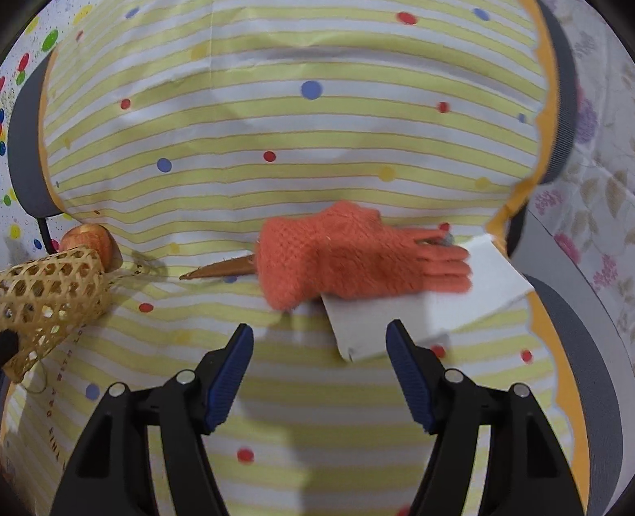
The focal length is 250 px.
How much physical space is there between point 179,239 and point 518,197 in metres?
0.361

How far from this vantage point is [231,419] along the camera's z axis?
119 millimetres

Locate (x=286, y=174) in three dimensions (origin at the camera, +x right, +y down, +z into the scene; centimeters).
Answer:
(-2.4, -6.7, 19.3)

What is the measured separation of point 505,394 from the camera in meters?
0.061

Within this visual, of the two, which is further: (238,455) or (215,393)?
(238,455)

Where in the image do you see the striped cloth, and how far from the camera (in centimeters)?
(278, 129), 16.7 centimeters

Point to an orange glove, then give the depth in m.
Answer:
(352, 256), 0.192 m

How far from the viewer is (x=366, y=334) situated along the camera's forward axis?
0.169 metres

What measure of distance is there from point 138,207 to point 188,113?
0.109 metres

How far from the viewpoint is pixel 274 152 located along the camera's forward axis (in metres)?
0.179

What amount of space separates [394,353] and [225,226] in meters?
0.189

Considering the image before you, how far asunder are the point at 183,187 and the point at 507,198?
0.315 m

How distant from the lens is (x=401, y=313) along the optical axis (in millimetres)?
181

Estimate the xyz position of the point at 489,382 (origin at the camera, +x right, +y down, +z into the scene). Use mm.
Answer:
(121, 86, 130)

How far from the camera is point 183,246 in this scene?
24.0 centimetres

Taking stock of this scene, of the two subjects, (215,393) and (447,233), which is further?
(447,233)

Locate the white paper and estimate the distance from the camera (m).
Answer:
(425, 313), 0.180 m

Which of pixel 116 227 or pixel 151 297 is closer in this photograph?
pixel 151 297

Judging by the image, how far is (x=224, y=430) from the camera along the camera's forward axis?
0.370 ft

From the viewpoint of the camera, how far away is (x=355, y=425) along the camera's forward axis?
120 mm
